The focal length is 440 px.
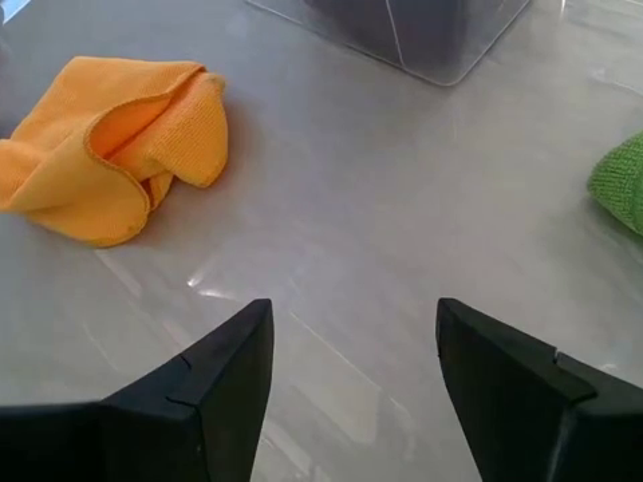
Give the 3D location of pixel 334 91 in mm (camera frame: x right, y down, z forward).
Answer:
(9, -101, 295)

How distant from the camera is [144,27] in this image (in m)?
0.381

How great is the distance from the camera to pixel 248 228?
26.6cm

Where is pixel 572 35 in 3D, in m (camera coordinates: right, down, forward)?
(0.155, -0.127, 0.266)

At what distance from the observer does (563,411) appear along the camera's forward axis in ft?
0.194

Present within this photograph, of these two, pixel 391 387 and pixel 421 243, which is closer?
pixel 391 387

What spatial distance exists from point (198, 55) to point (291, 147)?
0.134m

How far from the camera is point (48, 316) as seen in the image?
276 mm

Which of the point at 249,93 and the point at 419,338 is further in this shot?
the point at 249,93

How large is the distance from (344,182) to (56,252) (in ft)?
0.670

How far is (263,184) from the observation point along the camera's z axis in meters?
0.277

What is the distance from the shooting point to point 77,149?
0.244 metres

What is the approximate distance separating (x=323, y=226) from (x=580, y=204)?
137 mm

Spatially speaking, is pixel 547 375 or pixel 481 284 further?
pixel 481 284

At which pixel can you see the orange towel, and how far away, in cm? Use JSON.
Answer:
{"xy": [103, 134], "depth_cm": 25.3}

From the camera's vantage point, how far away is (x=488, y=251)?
8.89 inches

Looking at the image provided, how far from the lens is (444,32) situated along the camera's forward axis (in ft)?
0.776

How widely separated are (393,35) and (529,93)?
0.289ft
